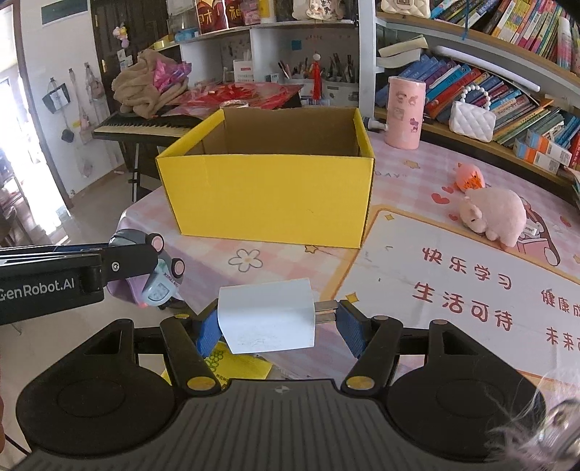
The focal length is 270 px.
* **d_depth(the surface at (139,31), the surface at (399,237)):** 90.3cm
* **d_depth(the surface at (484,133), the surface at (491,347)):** 30.7cm
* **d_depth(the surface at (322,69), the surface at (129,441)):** 80.4cm
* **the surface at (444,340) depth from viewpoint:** 7.5cm
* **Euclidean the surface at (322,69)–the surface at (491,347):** 97.8cm
